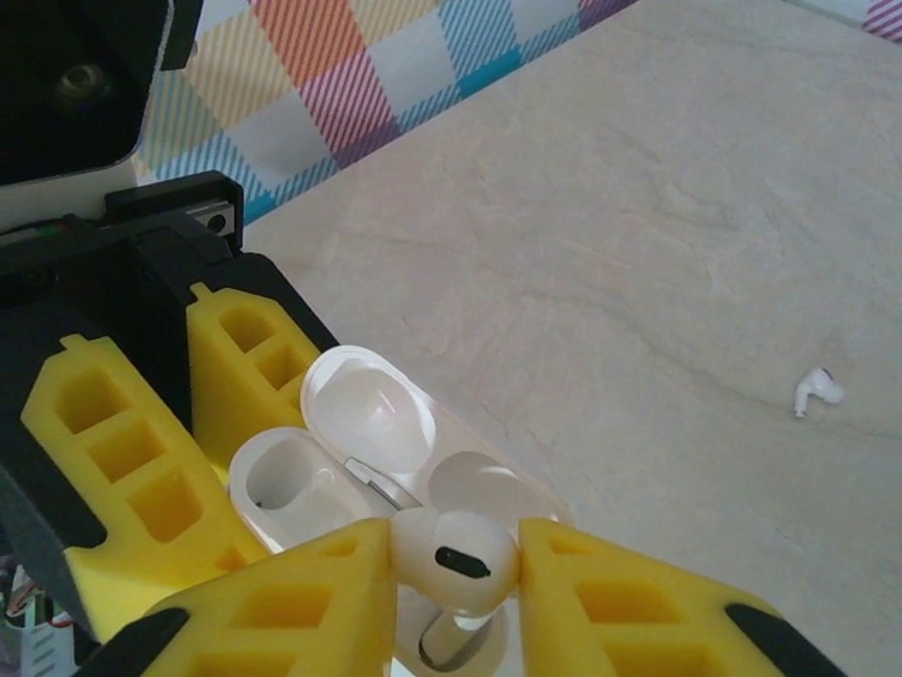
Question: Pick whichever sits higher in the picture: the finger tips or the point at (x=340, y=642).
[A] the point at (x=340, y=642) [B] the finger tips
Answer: [B]

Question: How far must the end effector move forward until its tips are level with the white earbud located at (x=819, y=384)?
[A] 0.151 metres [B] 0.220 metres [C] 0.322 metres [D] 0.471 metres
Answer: [B]

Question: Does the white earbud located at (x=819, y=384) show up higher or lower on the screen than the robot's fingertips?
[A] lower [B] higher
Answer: [B]

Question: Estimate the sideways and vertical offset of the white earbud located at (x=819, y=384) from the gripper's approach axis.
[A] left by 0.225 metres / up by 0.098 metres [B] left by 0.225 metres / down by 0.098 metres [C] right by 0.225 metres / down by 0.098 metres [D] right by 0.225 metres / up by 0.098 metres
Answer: [C]

